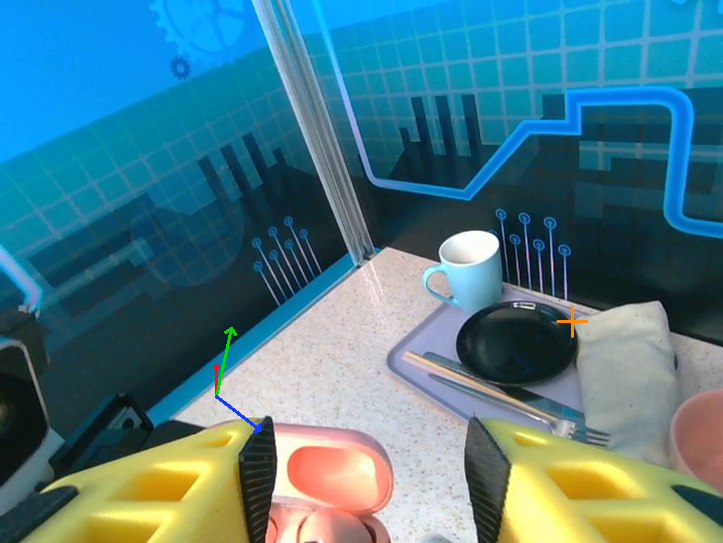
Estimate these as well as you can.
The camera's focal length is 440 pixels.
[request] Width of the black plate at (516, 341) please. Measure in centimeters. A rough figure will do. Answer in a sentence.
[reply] I'd estimate 15 cm.
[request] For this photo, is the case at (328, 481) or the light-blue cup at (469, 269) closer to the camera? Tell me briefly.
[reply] Looks like the case.
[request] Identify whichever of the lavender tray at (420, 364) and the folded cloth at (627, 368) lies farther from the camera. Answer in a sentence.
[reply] The more distant is the lavender tray.
